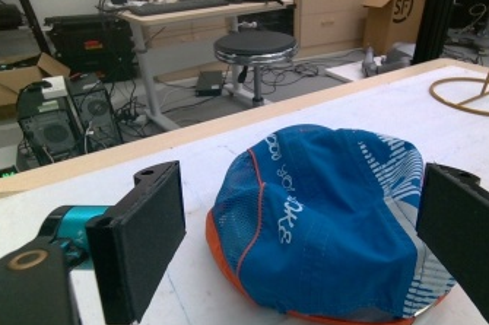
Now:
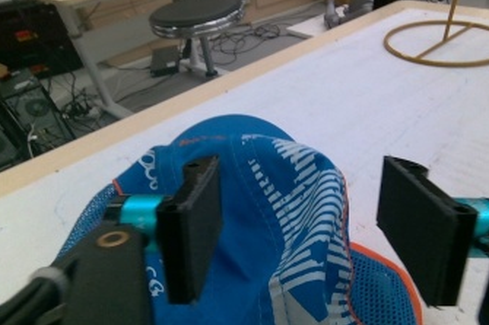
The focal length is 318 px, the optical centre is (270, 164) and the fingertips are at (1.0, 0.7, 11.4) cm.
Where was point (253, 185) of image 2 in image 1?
[360, 157]
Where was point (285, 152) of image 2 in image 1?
[384, 139]
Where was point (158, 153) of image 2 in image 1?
[281, 135]
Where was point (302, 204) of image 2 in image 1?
[394, 170]
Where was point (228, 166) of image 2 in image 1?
[342, 145]
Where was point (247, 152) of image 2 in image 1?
[356, 137]
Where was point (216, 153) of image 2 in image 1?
[333, 137]
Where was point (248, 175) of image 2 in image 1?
[357, 151]
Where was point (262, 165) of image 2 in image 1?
[367, 145]
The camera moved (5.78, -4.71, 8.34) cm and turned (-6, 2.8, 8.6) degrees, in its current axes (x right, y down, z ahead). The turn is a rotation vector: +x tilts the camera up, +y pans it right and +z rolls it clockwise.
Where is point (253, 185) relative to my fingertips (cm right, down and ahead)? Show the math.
In image 1: (360, 157)
Lens distortion: small
With the camera's turn undone = (360, 157) rotated by (6, -2.8, -8.6) degrees = (340, 112)
Parallax in x = 340 - 253 = 87 px
Pixels from centre = 340 - 270 = 70 px
Depth = (focal length * move right - pixels from centre * move ahead) / parallax = (318 * 5.78 - 70 * 8.34) / 87 = (1838.04 - 583.8) / 87 = 1254.24 / 87 = 14.4 cm
Right of the camera = (x - centre x) * depth / focal length = (253 - 270) * 14.4 / 318 = -0.8 cm
Down from the camera = (y - centre y) * depth / focal length = (185 - 164) * 14.4 / 318 = 1.0 cm
From the fingertips = (right, down, depth) - fingertips = (-0.8, 1.0, 14.4) - (1.0, 0.7, 11.4) = (-1.8, 0.3, 3.0) cm
Between the fingers? no
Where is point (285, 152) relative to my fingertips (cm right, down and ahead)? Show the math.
In image 1: (384, 139)
Lens distortion: small
With the camera's turn undone = (384, 139) rotated by (6, -2.8, -8.6) degrees = (361, 90)
Parallax in x = 361 - 285 = 76 px
Pixels from centre = 361 - 270 = 91 px
Depth = (focal length * move right - pixels from centre * move ahead) / parallax = (318 * 5.78 - 91 * 8.34) / 76 = (1838.04 - 758.94) / 76 = 1079.1 / 76 = 14.2 cm
Right of the camera = (x - centre x) * depth / focal length = (285 - 270) * 14.2 / 318 = 0.7 cm
Down from the camera = (y - centre y) * depth / focal length = (152 - 164) * 14.2 / 318 = -0.5 cm
From the fingertips = (right, down, depth) - fingertips = (0.7, -0.5, 14.2) - (1.0, 0.7, 11.4) = (-0.3, -1.2, 2.8) cm
Between the fingers? no
